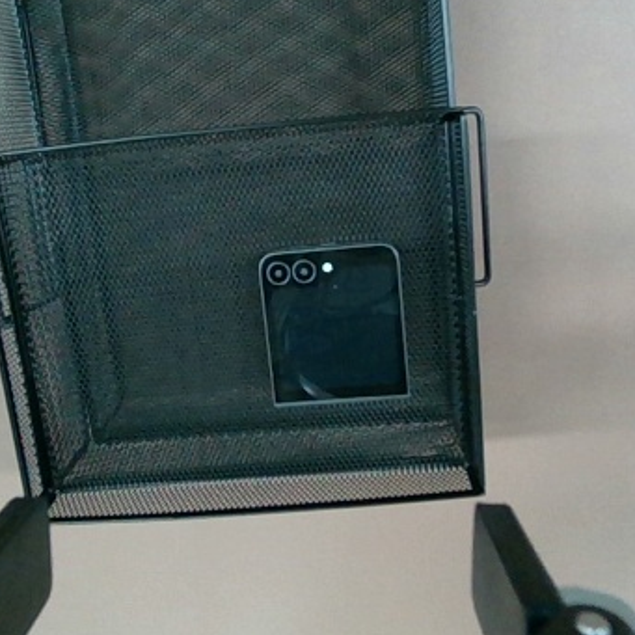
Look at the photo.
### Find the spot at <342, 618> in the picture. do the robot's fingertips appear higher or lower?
higher

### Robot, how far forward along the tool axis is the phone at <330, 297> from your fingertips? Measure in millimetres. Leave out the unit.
211

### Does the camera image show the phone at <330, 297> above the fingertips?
yes

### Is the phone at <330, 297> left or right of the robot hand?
right

